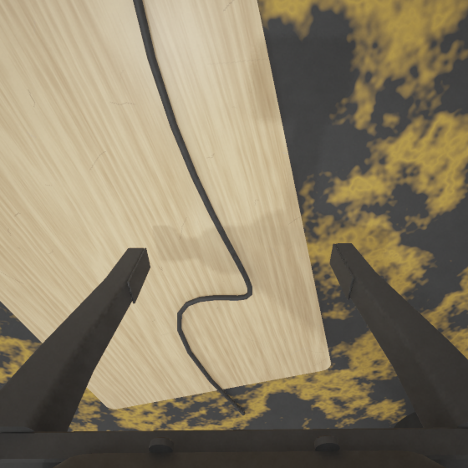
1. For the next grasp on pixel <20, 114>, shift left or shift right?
left
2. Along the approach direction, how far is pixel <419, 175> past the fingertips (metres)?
0.031 metres
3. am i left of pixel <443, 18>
yes
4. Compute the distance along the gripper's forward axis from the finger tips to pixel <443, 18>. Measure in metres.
0.030 metres
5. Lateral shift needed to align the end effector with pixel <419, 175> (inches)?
3.8 inches right
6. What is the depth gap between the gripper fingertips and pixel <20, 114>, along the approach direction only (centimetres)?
2.7 centimetres
